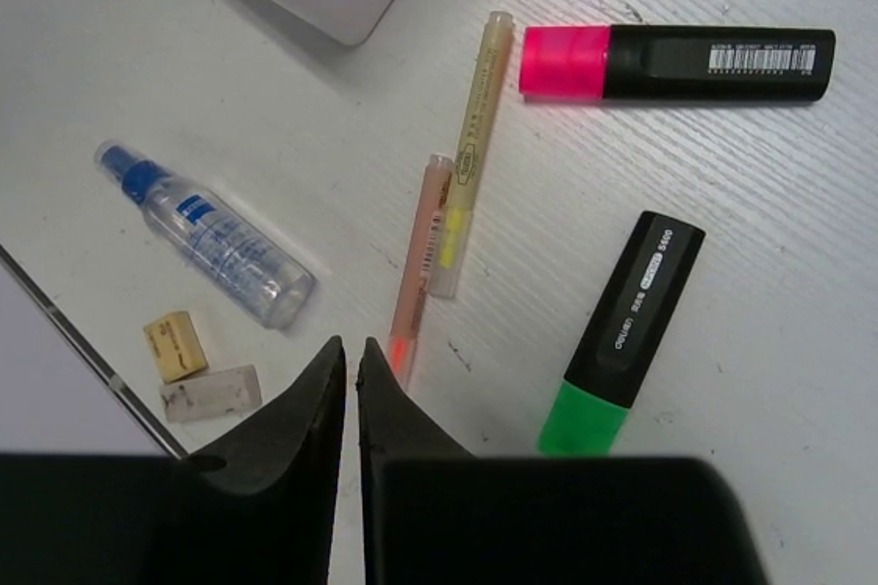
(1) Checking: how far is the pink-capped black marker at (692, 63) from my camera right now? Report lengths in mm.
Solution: Somewhere near 217 mm.
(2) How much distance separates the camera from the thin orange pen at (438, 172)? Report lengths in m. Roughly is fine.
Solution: It's roughly 0.26 m from the lens.
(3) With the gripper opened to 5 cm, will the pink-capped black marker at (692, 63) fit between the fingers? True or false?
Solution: true
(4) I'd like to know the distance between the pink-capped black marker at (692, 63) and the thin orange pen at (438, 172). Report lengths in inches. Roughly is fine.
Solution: 4 in
